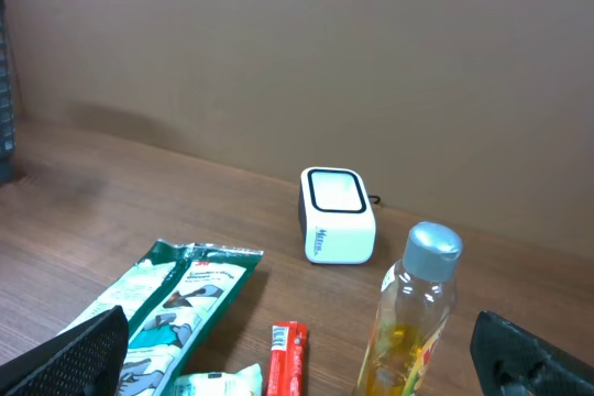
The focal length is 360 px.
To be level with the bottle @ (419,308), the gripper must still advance 9.0cm.
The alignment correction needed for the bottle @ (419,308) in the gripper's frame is 6.9cm right and 7.4cm down.
